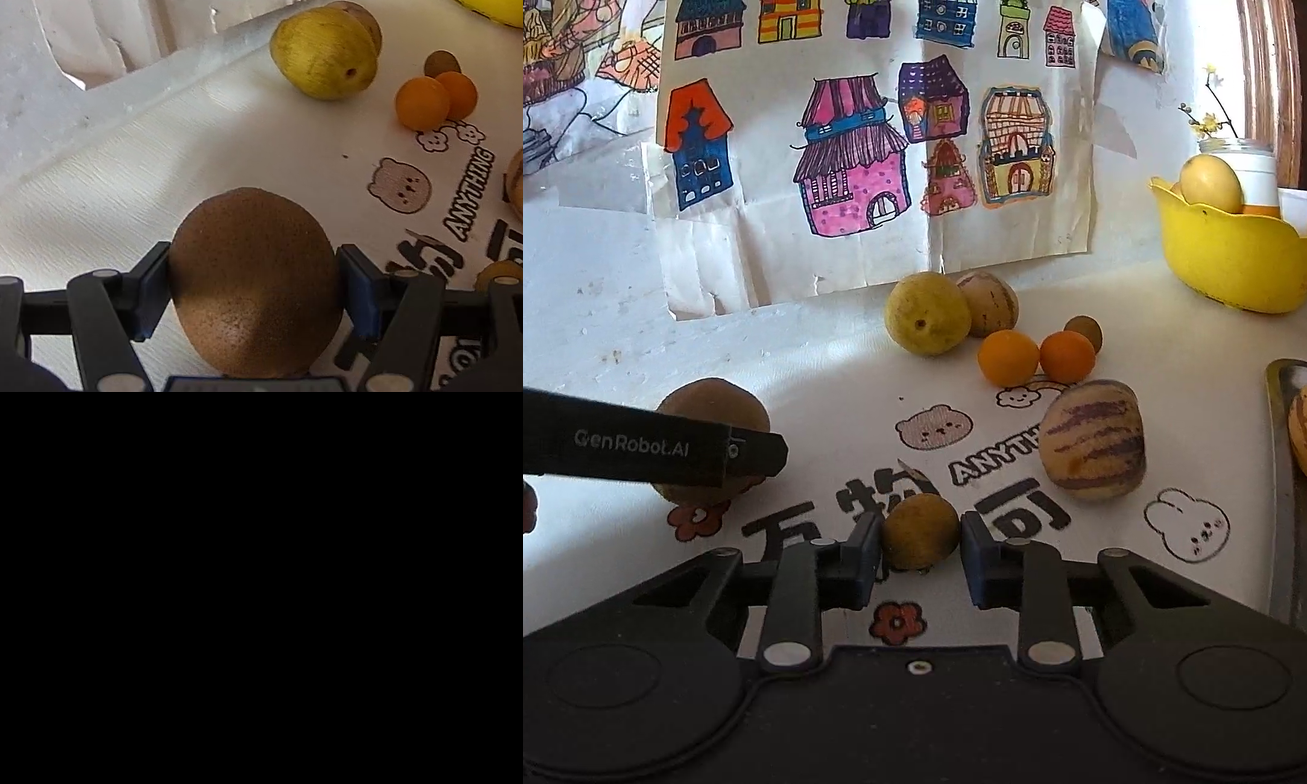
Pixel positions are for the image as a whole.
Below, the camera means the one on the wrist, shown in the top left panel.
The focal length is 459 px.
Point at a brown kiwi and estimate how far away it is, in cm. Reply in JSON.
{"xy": [256, 279], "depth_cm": 11.7}
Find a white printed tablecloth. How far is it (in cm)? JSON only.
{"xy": [104, 184], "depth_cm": 19.6}
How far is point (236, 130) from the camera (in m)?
0.240
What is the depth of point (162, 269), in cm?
12.3
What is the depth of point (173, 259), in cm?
12.7
